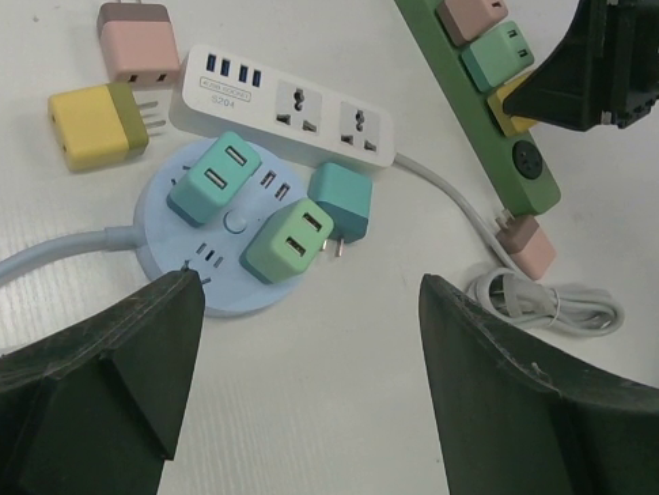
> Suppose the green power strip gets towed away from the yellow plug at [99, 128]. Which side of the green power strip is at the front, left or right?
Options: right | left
right
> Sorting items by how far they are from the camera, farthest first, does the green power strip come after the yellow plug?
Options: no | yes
no
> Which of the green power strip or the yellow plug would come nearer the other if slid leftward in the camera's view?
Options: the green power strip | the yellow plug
the green power strip
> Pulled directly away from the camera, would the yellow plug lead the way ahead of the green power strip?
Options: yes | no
no
